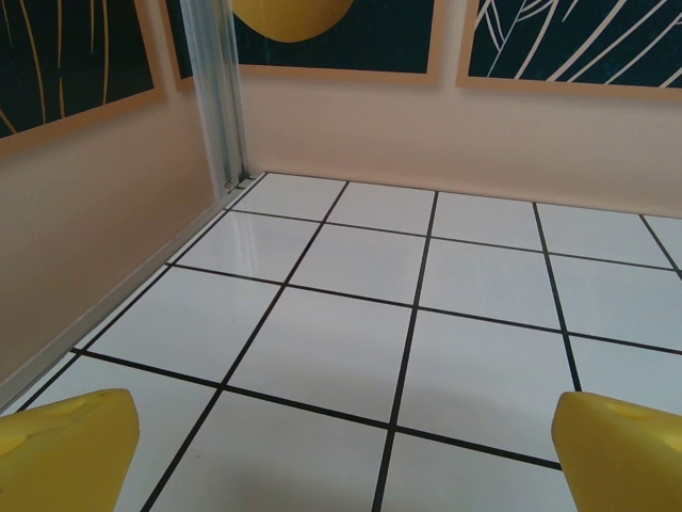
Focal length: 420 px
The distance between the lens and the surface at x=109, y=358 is 26.1 cm.
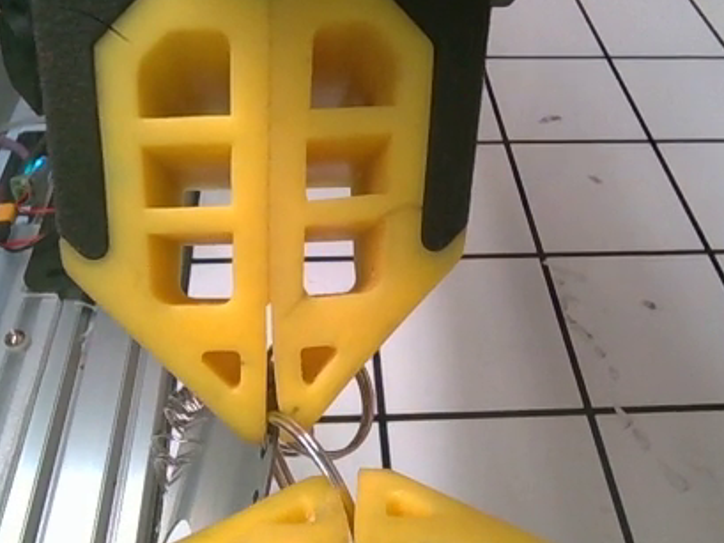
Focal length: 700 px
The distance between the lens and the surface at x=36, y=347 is 34.3 cm.
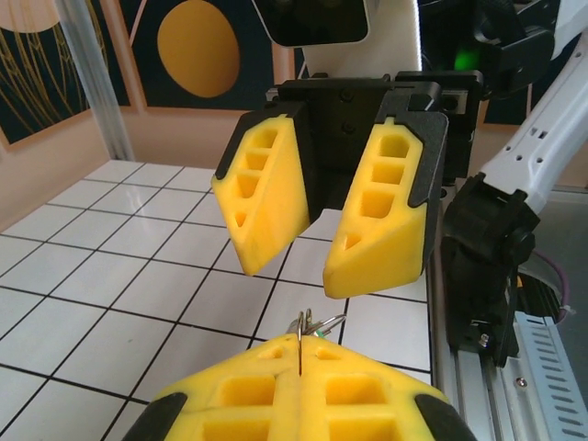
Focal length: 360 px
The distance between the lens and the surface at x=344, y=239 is 11.6 cm.
